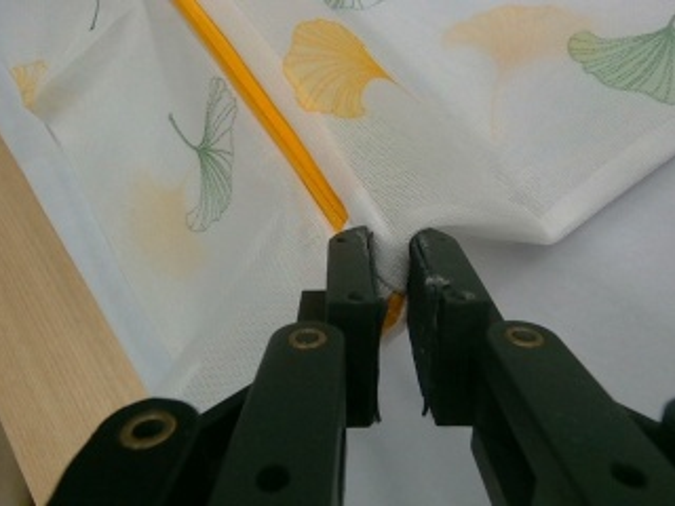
[request] Which is the more distant of the point at (444, 483) and the orange zipper at (264, 117)?
[reply] The orange zipper at (264, 117).
[request] In this photo, does the point at (465, 245) lie less than 7cm from the point the shot was taken from? Yes or no?
[reply] No.
[request] What is the direct line distance between the orange zipper at (264, 117) and the point at (629, 123)?
[reply] ~12.3cm.
[request] Find the depth of the point at (218, 329).
[reply] ~16.7cm.
[request] Less than 25cm between the lens and the point at (456, 93)? Yes or no?
[reply] Yes.
[request] Need depth of the point at (233, 348) from the camera.
[reply] ~16.2cm.
